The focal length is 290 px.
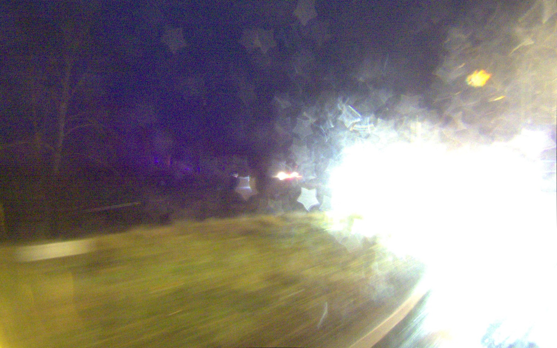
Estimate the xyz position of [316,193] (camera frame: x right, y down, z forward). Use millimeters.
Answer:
(4104, 2205, 28684)

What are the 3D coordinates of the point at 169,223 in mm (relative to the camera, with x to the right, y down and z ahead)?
(-11977, 5824, 32833)

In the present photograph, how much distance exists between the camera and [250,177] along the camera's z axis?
5868 cm

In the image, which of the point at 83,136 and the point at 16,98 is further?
the point at 83,136

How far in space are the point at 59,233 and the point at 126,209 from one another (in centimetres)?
2114

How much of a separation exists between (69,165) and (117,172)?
249 inches

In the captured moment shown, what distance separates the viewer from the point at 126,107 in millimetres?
26294

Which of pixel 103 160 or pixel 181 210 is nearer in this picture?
pixel 103 160

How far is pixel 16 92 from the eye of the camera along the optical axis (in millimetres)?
20032

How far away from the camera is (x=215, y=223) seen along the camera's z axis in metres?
27.8

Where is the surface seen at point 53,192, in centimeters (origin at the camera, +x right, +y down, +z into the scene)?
(-1345, 125, 1748)

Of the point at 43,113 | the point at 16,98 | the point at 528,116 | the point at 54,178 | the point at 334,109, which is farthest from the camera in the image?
the point at 43,113

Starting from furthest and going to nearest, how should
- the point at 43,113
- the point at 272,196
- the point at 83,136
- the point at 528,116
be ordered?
the point at 272,196, the point at 83,136, the point at 43,113, the point at 528,116

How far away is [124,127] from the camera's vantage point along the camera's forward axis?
25475 mm

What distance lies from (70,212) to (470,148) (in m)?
67.8

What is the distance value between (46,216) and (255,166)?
43.0 m

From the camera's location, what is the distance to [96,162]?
23536mm

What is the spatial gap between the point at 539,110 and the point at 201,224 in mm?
27574

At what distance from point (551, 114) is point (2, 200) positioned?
3053cm

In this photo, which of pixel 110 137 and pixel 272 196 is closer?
pixel 110 137

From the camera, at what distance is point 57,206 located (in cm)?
1615

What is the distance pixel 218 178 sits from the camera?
74.4 metres

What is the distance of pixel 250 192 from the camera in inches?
1472
